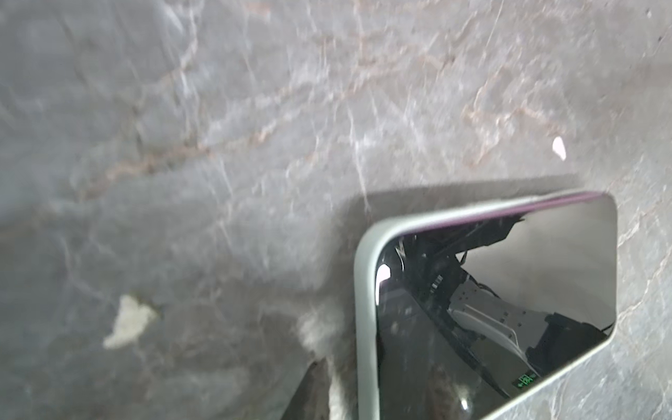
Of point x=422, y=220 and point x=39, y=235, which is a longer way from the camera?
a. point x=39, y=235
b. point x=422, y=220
b.

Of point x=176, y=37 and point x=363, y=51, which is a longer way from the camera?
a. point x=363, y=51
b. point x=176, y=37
a.

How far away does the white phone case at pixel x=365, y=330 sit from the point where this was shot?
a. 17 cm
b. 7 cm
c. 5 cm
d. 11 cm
d.

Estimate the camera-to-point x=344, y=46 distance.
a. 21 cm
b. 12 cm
b.

